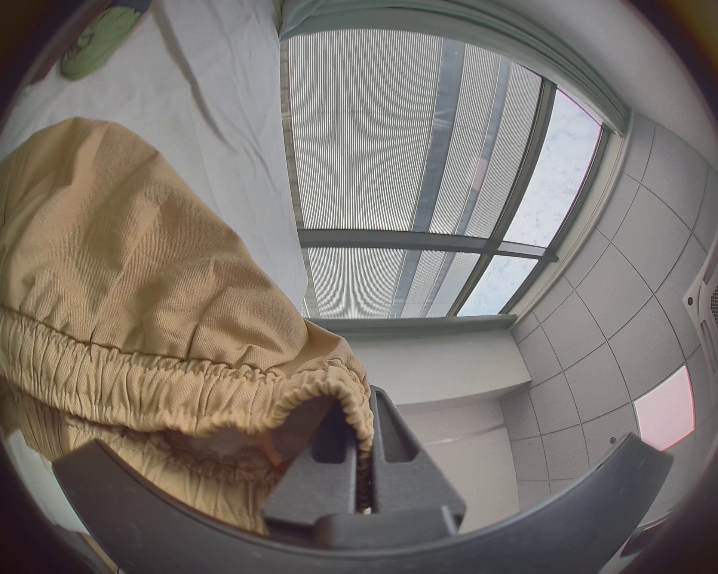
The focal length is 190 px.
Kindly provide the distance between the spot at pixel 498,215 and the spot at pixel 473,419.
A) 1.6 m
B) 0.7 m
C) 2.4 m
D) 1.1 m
C
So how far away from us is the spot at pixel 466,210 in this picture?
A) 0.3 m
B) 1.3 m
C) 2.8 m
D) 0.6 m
B
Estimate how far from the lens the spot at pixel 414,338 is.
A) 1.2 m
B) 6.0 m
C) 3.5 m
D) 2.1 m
D
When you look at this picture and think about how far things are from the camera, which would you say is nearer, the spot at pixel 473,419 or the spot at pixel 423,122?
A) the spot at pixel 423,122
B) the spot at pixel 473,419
A
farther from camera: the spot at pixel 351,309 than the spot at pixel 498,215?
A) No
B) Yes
B
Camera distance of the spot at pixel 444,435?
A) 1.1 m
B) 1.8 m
B
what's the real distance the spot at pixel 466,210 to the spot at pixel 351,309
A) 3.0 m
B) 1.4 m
B
